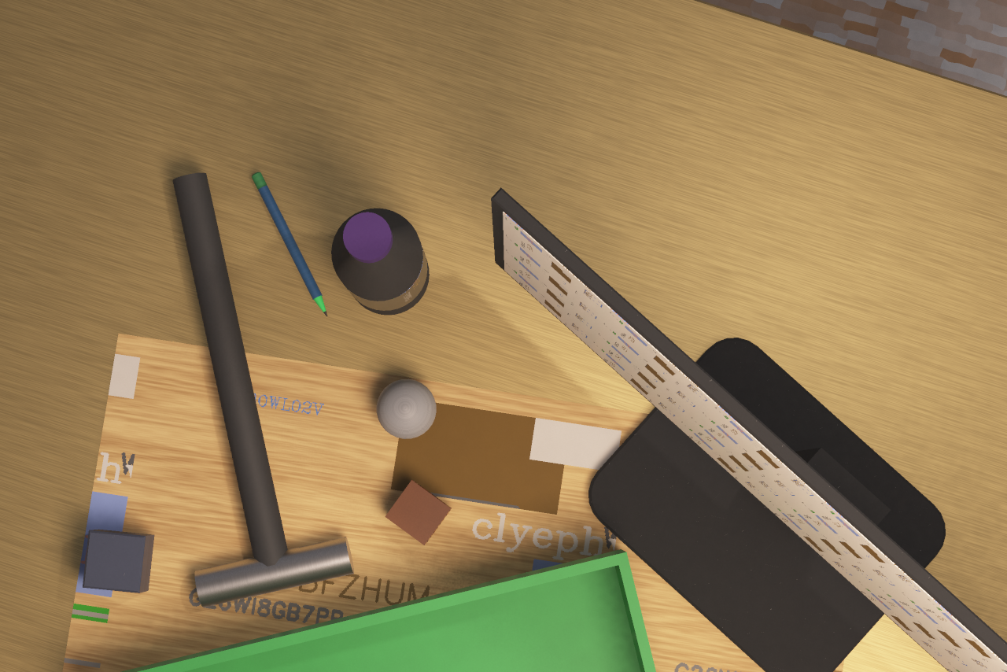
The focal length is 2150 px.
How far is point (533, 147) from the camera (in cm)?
157.2
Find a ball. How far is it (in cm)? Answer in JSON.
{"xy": [406, 408], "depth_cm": 151.5}
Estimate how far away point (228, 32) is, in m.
1.579
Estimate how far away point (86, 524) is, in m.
1.552
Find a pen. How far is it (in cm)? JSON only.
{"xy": [289, 240], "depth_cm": 156.0}
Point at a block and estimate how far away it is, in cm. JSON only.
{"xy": [418, 512], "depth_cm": 152.4}
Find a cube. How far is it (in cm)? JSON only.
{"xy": [118, 561], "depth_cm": 151.0}
